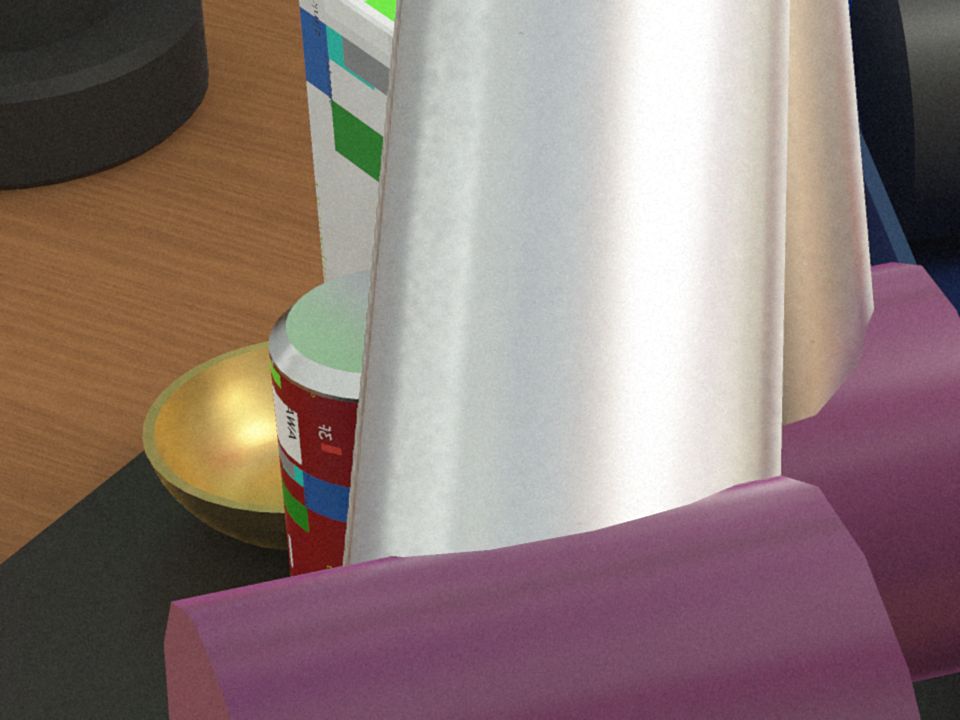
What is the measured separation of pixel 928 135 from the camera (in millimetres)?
1159

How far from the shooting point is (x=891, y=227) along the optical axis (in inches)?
42.34

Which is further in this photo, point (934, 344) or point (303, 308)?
point (303, 308)

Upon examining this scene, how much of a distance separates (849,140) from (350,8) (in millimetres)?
206

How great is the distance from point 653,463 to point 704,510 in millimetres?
13

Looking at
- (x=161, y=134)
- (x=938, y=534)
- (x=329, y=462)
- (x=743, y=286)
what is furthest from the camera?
(x=161, y=134)

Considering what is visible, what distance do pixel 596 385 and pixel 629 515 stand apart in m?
0.02

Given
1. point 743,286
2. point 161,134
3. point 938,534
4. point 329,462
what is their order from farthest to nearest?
point 161,134 → point 329,462 → point 938,534 → point 743,286

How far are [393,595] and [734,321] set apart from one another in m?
0.08

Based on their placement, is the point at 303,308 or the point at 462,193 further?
the point at 303,308

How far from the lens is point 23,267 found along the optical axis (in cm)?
123.9

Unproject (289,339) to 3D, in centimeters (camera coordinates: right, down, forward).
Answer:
(-4.1, -0.4, 93.1)

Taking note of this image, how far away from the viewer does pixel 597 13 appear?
63.4 centimetres

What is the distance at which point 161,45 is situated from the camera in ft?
4.21

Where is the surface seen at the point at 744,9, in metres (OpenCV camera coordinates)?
(0.040, -0.053, 0.649)

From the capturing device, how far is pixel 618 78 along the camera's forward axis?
626 mm

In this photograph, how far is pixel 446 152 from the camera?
2.054 feet

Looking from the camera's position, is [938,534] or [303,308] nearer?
[938,534]

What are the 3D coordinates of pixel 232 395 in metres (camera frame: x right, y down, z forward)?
(-0.065, 0.009, 1.135)

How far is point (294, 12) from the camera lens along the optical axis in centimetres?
136.8

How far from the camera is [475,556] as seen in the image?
572 mm

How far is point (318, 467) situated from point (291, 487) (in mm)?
15

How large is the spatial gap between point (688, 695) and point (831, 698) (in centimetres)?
1.9
